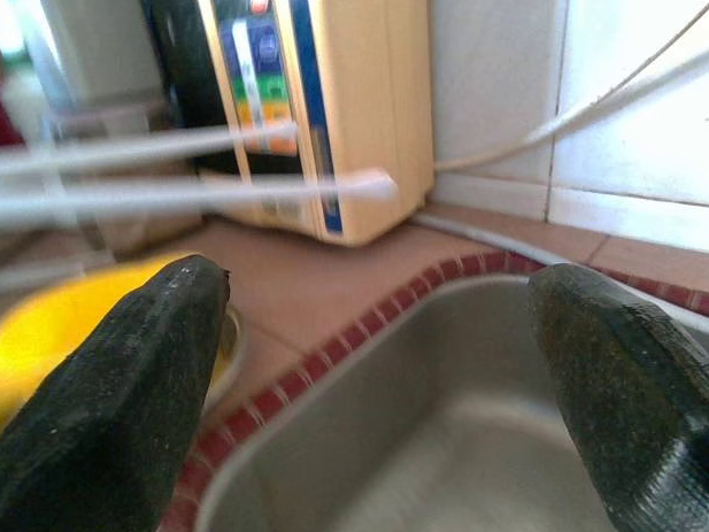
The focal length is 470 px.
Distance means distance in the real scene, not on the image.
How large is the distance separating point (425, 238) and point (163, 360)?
0.38 m

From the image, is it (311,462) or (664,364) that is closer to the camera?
(664,364)

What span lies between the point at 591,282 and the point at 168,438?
77 mm

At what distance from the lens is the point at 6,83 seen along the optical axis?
494mm

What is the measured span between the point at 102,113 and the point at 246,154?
13.9 centimetres

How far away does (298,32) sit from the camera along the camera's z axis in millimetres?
320

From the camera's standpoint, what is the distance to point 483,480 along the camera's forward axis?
373mm

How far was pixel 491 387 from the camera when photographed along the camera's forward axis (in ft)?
1.32

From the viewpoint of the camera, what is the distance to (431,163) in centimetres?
46.3

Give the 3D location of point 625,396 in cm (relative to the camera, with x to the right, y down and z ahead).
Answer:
(4.0, 1.9, 6.8)

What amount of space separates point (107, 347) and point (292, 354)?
24.6 centimetres

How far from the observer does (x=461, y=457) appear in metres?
0.39

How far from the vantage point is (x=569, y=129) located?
383 millimetres

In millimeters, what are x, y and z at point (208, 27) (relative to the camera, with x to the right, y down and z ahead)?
(-121, -198, 375)

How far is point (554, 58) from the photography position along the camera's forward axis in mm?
370

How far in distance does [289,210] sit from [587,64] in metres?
0.27

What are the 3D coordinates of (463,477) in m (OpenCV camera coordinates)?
(0.089, 0.173, 0.377)

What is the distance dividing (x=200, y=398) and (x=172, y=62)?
444mm

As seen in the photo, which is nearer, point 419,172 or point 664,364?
point 664,364

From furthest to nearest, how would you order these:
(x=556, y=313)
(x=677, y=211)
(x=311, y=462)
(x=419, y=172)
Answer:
(x=419, y=172) > (x=677, y=211) > (x=311, y=462) > (x=556, y=313)

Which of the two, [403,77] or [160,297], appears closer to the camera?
[160,297]

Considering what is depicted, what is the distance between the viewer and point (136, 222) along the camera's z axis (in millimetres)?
449

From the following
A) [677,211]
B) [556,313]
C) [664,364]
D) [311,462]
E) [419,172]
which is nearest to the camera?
[664,364]
